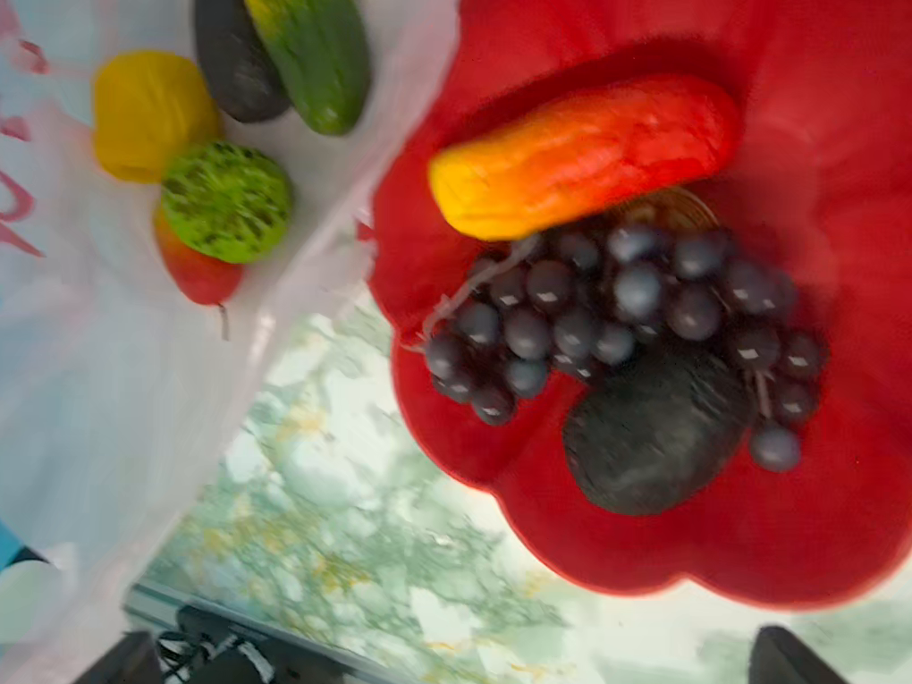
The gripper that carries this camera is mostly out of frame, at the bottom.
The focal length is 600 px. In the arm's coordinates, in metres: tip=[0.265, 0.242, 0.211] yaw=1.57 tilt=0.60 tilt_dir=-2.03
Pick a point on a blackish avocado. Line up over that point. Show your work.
Blackish avocado: pixel (657, 426)
Where the gripper would land: (653, 397)
Error right in the picture ≈ 0.002 m
Error up in the picture ≈ -0.009 m
Picture right, in the arm's axes = (cos(yaw), sin(yaw)) = (cos(1.57), sin(1.57)) = (0.001, 1.000)
Picture up, in the arm's axes = (-sin(yaw), cos(yaw)) = (-1.000, 0.001)
Move = error right · picture right + error up · picture up = 0.002 · (0.001, 1.000) + (-0.009) · (-1.000, 0.001) = (0.009, 0.002) m
New position = tip + move = (0.265, 0.242) + (0.009, 0.002) = (0.274, 0.244) m
Distance to move = √(0.009² + 0.002²) = 0.009 m
Already lined up (within 0.02 m)? 0.009 < 0.02, so yes
